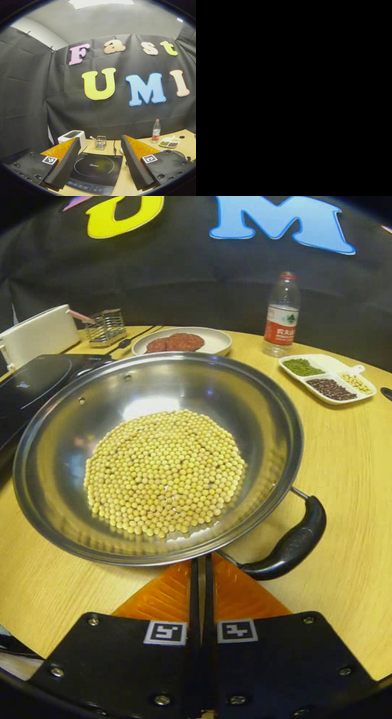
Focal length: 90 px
**Determine whether point (52, 45) is positioned at a distance of less than 80cm from the camera. True or false?**
false

**From this vantage point, how far off is point (44, 51)? (in centimeters)**
about 100.4cm

**Range to point (150, 80)? (in centimeters)**
about 72.4cm

